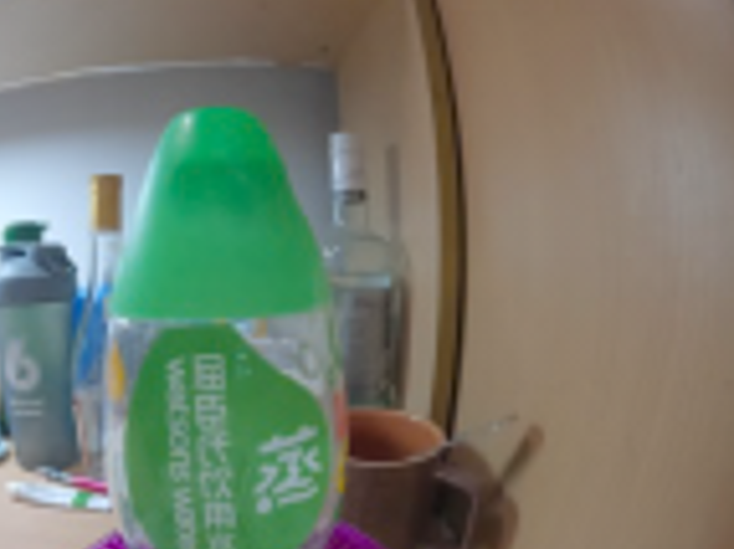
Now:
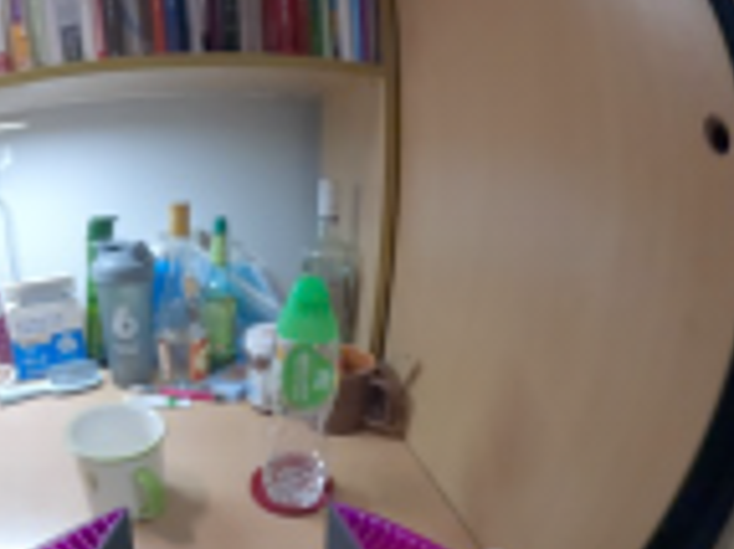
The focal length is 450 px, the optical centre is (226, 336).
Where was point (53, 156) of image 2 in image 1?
[4, 168]
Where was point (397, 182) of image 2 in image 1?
[454, 111]
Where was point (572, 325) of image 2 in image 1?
out of view
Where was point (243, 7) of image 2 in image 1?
out of view
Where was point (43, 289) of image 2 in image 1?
out of view
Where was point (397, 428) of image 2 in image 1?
out of view
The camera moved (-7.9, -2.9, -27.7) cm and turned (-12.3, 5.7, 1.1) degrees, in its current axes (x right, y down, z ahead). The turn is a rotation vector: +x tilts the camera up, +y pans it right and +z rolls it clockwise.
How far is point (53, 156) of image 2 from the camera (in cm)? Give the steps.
Match in image 1: (4, 168)
Lens distortion: too large to triangulate
Depth ~ 79.3 cm
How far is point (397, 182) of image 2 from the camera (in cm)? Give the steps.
Match in image 1: (454, 111)
Lens distortion: too large to triangulate
Depth ~ 52.4 cm
